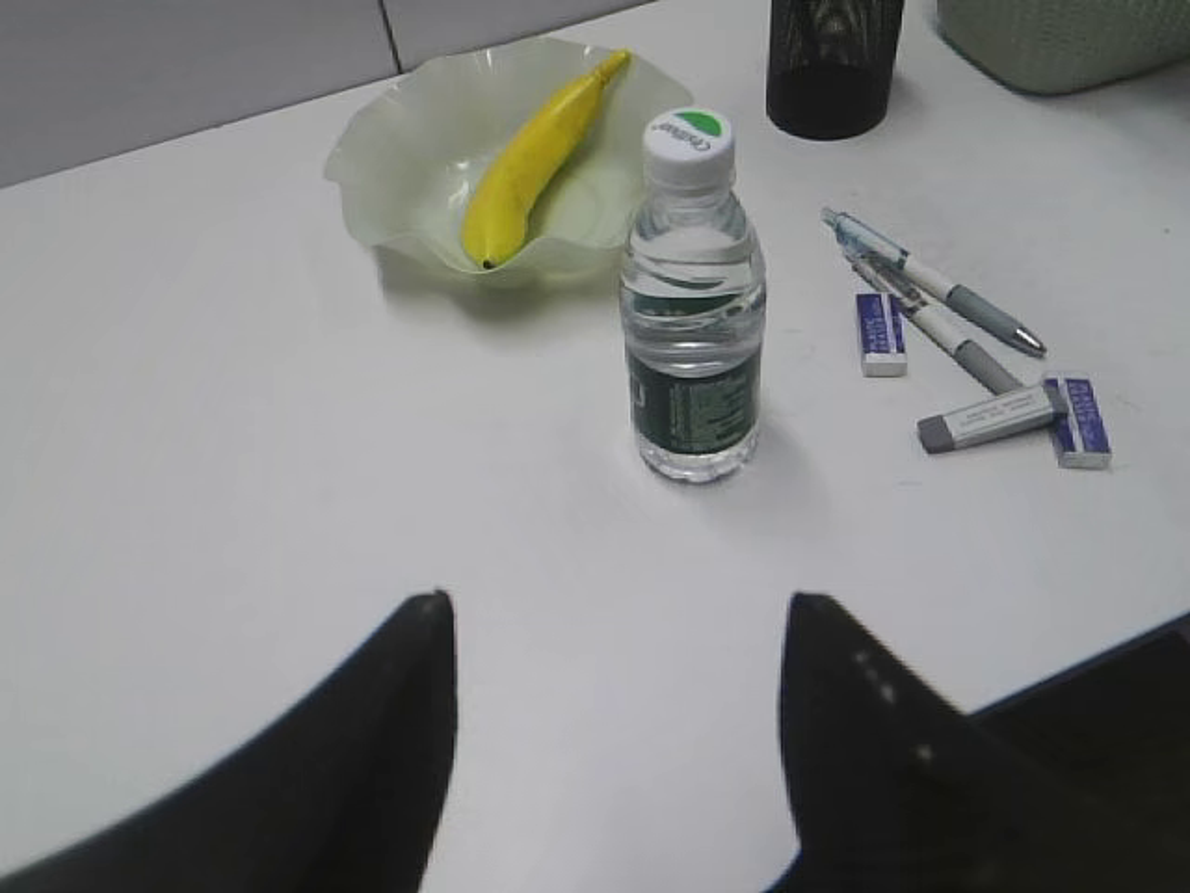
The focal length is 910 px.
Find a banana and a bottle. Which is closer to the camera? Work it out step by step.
Banana: pixel (547, 138), depth ≈ 54.5 cm
Bottle: pixel (692, 274), depth ≈ 33.2 cm
Comparison: 33.2 < 54.5
Answer: bottle
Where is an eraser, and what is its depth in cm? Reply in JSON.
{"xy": [878, 317], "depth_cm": 46.8}
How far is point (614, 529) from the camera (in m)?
0.41
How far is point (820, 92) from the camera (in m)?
0.56
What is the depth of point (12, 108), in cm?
59.5
